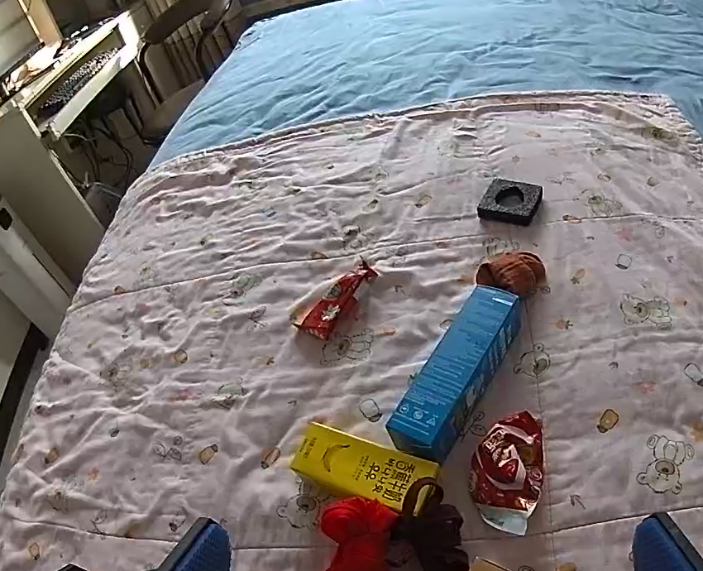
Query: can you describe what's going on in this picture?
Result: a bed with a pale, bear-patterned quilt has several small items scattered on it, including cartons, shiny wrappers, some bunched-up fabric and a dark block with a hole in it. a desk with a keyboard and a chair are off to the left. parts of a gripper show at the bottom edge.
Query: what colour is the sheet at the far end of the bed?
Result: light blue
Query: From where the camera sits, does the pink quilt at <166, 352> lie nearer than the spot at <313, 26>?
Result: yep
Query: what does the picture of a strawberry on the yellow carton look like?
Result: the yellow carton has a simple banana drawing on it, not a strawberry.
